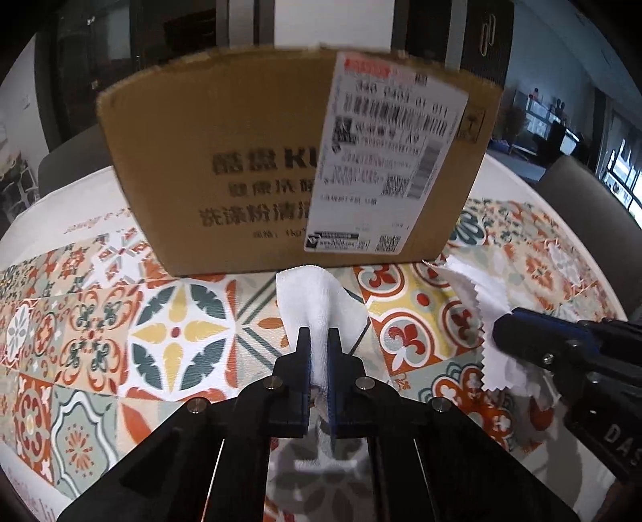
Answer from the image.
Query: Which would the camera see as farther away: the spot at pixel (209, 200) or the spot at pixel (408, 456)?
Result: The spot at pixel (209, 200).
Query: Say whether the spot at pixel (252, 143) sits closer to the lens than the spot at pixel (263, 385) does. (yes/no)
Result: No.
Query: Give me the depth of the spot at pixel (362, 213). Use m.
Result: Approx. 0.148 meters.
